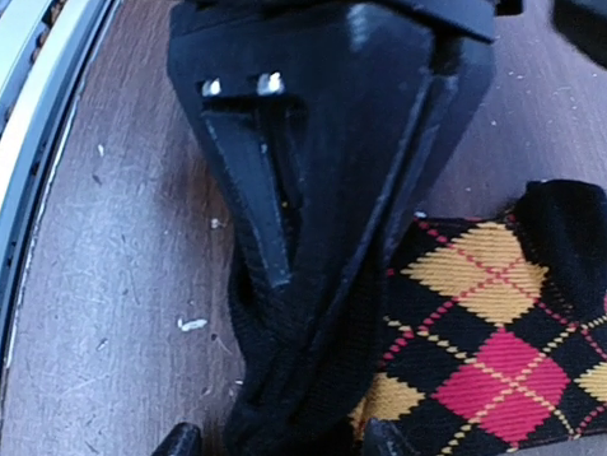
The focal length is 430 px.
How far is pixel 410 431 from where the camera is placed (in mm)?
114

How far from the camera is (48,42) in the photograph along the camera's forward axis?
0.144m

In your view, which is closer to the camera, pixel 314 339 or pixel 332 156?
pixel 332 156

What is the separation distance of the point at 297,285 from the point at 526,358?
8.7 cm

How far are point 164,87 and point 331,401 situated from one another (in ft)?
0.391

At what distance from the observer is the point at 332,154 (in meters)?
0.074

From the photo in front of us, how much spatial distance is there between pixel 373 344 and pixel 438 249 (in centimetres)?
4.9

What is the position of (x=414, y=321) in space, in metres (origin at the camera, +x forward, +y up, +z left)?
(0.126, -0.028, -0.034)

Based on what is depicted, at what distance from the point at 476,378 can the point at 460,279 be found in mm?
32

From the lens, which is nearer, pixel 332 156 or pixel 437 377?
pixel 332 156

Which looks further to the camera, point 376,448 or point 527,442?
point 527,442

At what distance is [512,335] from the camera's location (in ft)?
0.425

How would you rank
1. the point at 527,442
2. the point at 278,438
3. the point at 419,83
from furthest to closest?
the point at 527,442 > the point at 278,438 > the point at 419,83

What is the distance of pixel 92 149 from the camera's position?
13.1cm

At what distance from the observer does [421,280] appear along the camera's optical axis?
13.1 cm

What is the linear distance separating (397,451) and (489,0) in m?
0.100

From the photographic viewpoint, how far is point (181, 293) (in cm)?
12.0

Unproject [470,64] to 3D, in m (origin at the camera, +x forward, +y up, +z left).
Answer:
(0.080, 0.033, -0.035)

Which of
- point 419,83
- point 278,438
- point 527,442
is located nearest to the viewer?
point 419,83

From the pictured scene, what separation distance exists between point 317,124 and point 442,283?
0.079 meters

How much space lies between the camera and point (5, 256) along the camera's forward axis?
11.1 centimetres

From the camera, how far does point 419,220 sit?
0.139 meters

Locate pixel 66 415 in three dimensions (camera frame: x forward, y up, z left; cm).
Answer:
(9.9, -5.3, 6.4)
